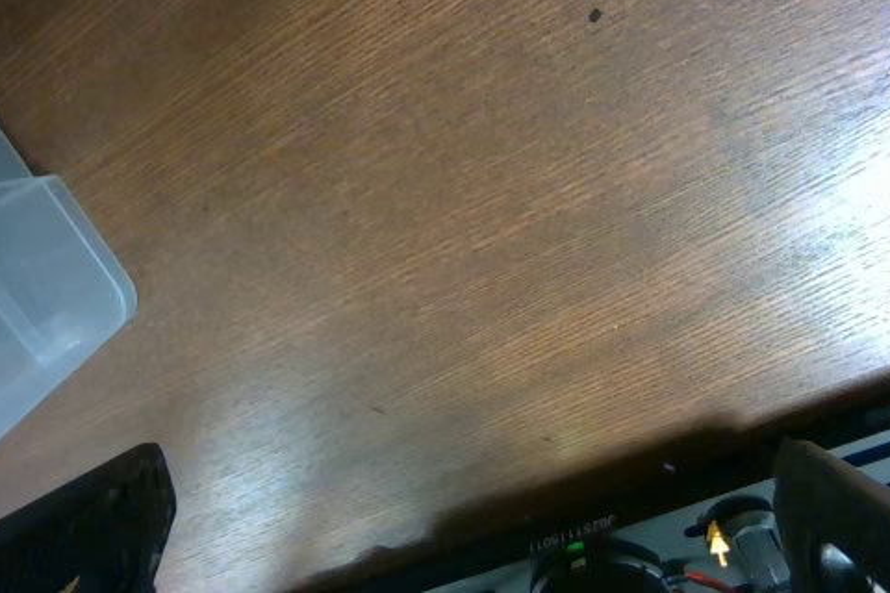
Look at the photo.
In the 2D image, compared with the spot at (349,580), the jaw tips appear higher.
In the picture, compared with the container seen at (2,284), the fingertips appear lower.
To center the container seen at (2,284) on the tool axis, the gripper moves 22 centimetres left and 6 centimetres down.
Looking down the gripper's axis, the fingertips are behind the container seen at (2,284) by 19 centimetres.
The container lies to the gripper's left.
